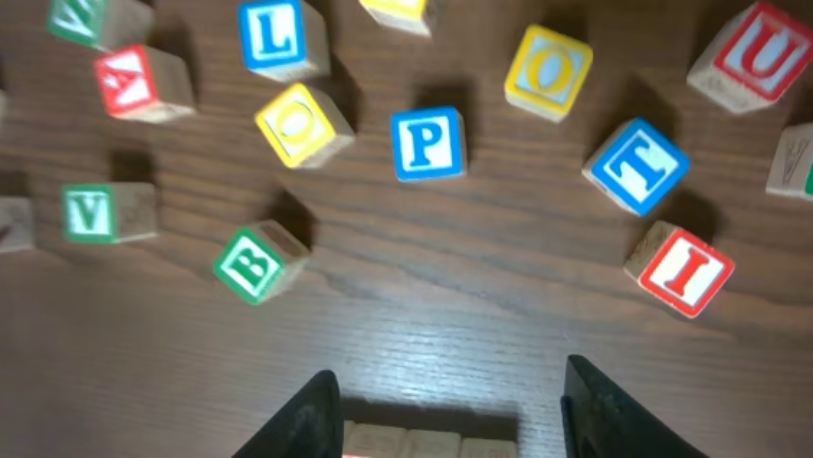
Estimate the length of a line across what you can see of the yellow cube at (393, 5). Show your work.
Real span ~ 3.5 cm
Opposite edges: (363, 5), (439, 5)
Span in pixels = 439 - 363 = 76 px
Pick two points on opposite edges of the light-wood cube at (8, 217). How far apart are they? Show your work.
Real span ~ 3.1 cm
Opposite edges: (8, 198), (8, 251)
Span in pixels = 251 - 198 = 53 px
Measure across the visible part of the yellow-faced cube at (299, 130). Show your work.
Real span ~ 3.6 cm
Opposite edges: (275, 149), (334, 104)
Span in pixels = sqrt((334 - 275)**2 + (149 - 104)**2) = 74 px
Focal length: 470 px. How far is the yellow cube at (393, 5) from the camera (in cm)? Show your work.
Distance from the camera = focal length * real span / span in pixels = 470 * 3.5 / 76 = 21.6 cm
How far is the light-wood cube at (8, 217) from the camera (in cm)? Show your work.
Distance from the camera = focal length * real span / span in pixels = 470 * 3.1 / 53 = 27.5 cm
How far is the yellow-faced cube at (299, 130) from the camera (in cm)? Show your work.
Distance from the camera = focal length * real span / span in pixels = 470 * 3.6 / 74 = 22.9 cm
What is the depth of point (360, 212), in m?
0.249
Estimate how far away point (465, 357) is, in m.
0.250
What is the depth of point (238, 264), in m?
0.231
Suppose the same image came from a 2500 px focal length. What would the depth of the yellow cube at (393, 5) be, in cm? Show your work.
Distance from the camera = focal length * real span / span in pixels = 2500 * 3.5 / 76 = 115.1 cm
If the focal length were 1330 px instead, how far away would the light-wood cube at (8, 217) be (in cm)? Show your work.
Distance from the camera = focal length * real span / span in pixels = 1330 * 3.1 / 53 = 77.8 cm
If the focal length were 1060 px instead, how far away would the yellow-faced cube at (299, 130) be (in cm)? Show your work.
Distance from the camera = focal length * real span / span in pixels = 1060 * 3.6 / 74 = 51.6 cm
